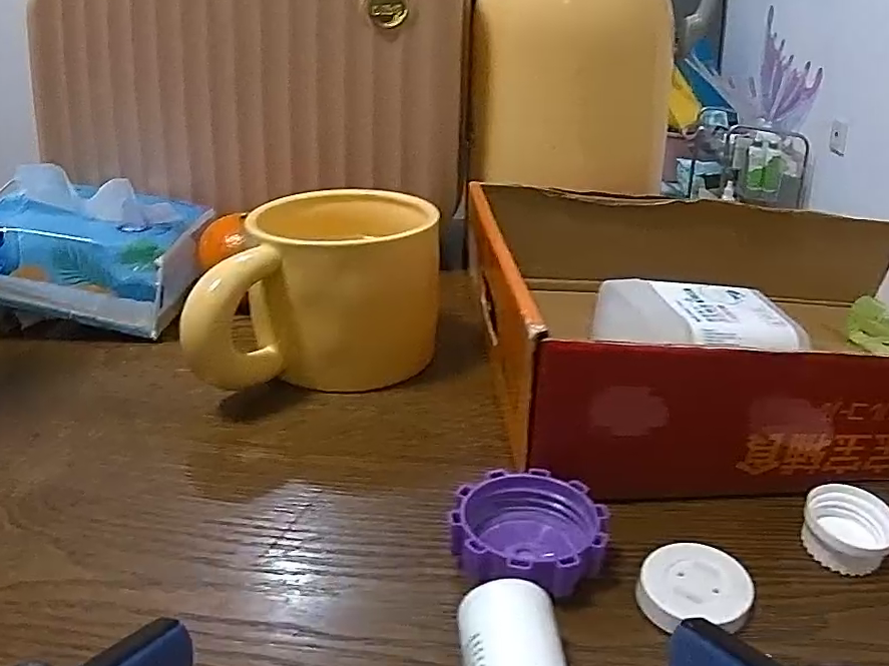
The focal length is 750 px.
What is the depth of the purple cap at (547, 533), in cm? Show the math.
Physical span ≈ 5.4 cm
Opposite edges: (451, 511), (606, 547)
Span in the image = √((606 - 451)² + (547 - 511)²) = 159 px
Depth = focal length · physical span / span in the image = 750 · 5.4 / 159 = 25.5 cm
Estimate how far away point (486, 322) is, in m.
0.383
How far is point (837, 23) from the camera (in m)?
1.551
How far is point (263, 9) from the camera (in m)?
0.409
